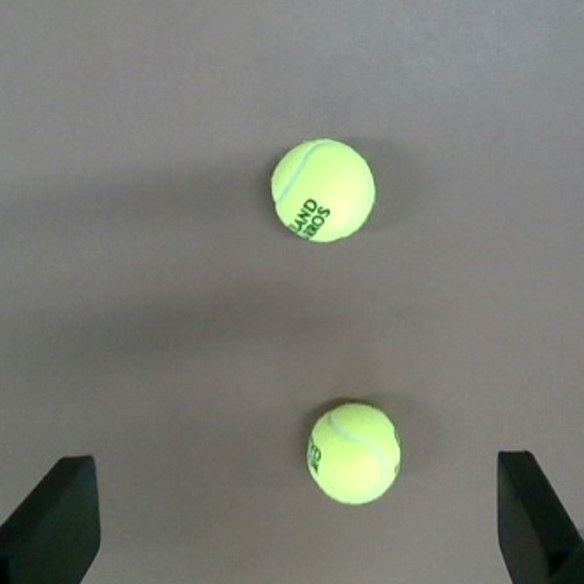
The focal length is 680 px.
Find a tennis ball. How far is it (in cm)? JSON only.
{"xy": [321, 181], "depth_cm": 42.9}
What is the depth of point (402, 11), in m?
0.46
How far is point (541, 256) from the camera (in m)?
0.49
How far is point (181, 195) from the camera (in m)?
0.48
